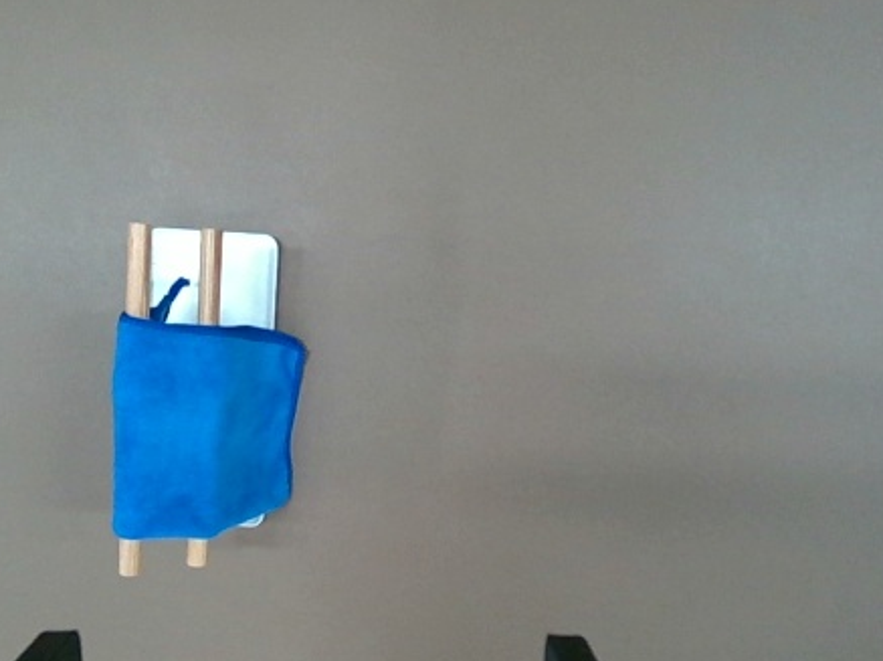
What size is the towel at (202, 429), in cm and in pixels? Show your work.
Actual span ≈ 15.0 cm
Endpoints: (192, 537), (213, 326)
Apparent span = √((213 − 192)² + (537 − 326)²) = 212 px
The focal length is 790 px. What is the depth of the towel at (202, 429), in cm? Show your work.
Distance = focal length × actual span / apparent span = 790 × 15.0 / 212 = 55.9 cm
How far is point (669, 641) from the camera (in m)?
0.659
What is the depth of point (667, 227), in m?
0.618
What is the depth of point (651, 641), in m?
0.660
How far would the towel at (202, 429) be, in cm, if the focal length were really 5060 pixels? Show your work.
Distance = focal length × actual span / apparent span = 5060 × 15.0 / 212 = 358.0 cm
